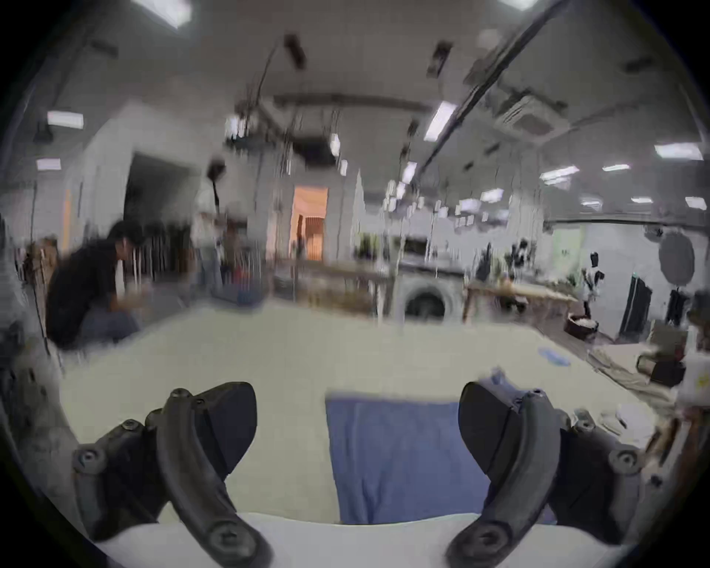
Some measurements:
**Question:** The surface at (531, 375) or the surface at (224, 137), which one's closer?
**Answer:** surface at (531, 375)

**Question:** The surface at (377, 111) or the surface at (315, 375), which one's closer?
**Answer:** surface at (315, 375)

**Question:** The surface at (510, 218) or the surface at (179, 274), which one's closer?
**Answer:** surface at (179, 274)

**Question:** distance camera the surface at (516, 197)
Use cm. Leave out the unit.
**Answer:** 520

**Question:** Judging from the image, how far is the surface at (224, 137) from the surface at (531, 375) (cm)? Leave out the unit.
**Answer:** 751

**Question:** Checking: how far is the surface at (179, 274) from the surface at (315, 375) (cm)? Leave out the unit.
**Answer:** 466

